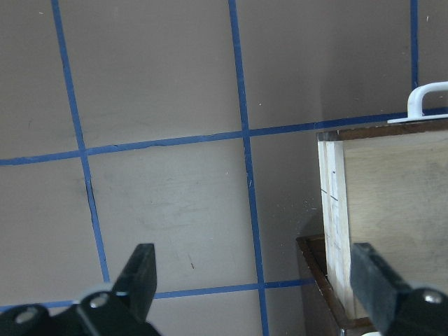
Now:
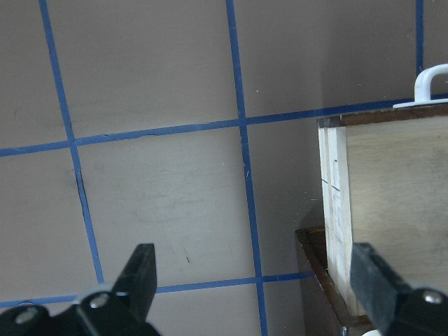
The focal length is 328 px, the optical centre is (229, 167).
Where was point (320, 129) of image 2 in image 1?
[319, 142]
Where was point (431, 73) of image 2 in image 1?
[423, 91]
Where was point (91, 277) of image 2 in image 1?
[98, 282]
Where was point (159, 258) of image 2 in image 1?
[165, 264]
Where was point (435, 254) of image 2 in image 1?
[429, 261]
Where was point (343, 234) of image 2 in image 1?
[341, 241]
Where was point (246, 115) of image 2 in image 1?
[249, 127]
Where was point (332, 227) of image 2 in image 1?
[331, 234]
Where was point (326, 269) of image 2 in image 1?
[325, 275]
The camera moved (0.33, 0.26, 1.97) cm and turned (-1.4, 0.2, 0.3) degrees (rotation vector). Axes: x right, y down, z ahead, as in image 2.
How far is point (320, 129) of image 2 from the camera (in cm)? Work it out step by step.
Match in image 1: (319, 142)
Lens distortion: small
With the camera's turn undone = (319, 142) rotated by (1.4, -0.2, -0.3) degrees = (318, 133)
Shift in y = 133 - 129 = 4 px, too small to triangulate
Estimated depth: about 34.1 cm
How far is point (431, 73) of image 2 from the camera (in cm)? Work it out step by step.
Match in image 1: (423, 91)
Lens distortion: small
With the camera's turn undone = (423, 91) rotated by (1.4, -0.2, -0.3) degrees = (422, 82)
Shift in x = 422 - 431 = -9 px, too small to triangulate
Estimated depth: about 29.0 cm
